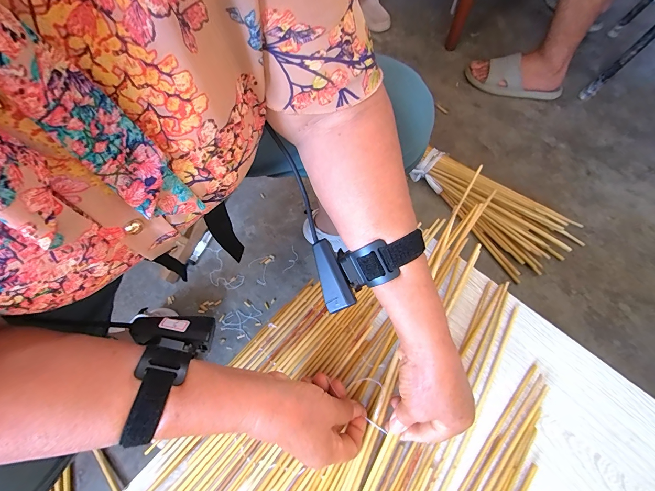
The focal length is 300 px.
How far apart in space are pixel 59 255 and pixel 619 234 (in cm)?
107.1

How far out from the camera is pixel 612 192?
0.824 m

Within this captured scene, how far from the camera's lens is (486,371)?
0.355 m

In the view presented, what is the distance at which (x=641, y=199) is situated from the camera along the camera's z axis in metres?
0.825

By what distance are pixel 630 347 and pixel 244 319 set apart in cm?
88.0

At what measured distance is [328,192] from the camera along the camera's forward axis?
268 mm

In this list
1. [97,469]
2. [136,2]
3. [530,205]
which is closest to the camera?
[136,2]

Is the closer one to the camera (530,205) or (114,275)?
(114,275)

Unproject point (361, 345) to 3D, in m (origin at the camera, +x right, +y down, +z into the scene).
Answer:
(0.041, 0.118, 0.360)

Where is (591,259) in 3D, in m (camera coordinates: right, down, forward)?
(0.645, 0.035, 0.743)

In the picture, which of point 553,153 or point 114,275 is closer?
point 114,275

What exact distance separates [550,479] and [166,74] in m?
0.481

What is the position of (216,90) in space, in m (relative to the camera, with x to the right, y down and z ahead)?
(-0.068, -0.096, 0.188)

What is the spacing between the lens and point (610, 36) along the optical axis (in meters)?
1.091

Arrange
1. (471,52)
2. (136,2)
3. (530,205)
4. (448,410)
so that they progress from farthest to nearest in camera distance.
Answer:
(471,52) → (530,205) → (448,410) → (136,2)

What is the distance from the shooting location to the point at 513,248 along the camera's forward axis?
2.405ft

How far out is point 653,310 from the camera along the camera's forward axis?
2.297 ft

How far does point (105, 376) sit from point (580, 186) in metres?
1.081

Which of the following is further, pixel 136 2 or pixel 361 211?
pixel 361 211

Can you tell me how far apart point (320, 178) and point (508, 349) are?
0.997 feet

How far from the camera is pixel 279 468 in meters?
0.313

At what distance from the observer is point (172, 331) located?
285 mm

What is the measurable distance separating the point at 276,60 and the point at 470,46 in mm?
1143
